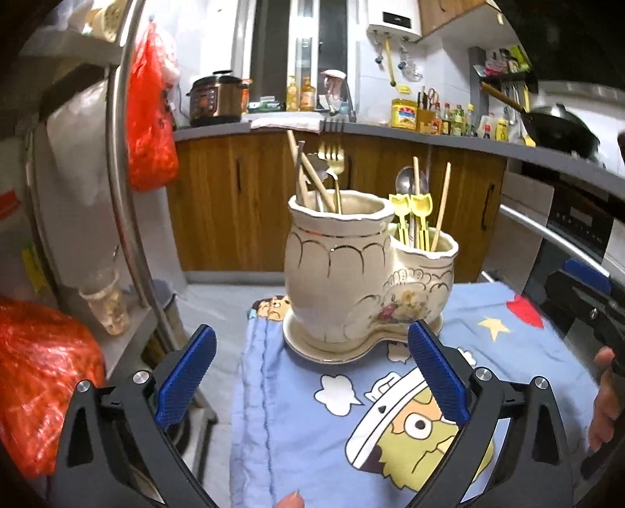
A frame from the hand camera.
From where the picture was taken, the point at (114, 179) is about 241 mm away.
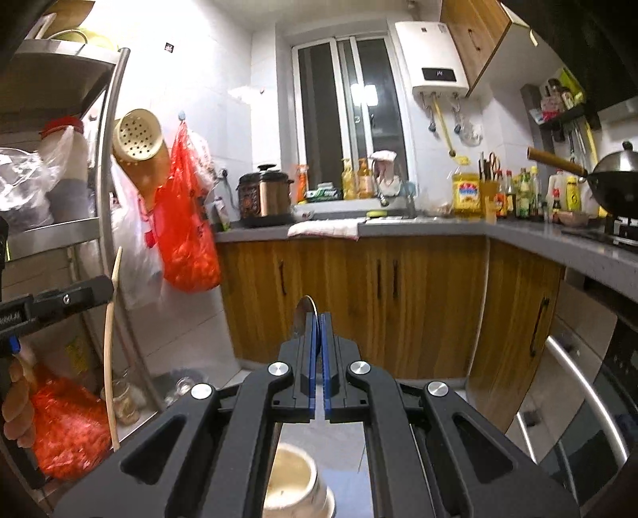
From where the picture was taken, the point at (154, 238) is about 645 mm away.
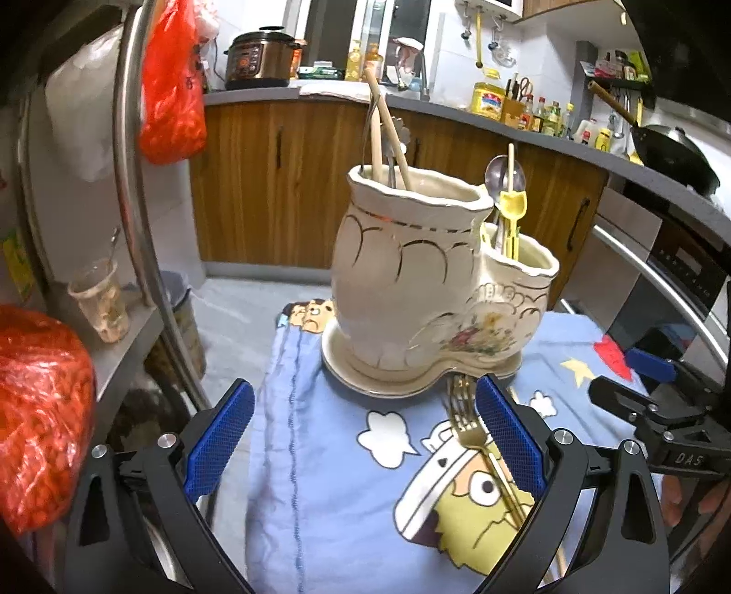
From where the picture was taken, the point at (266, 167) is about 855 mm away.
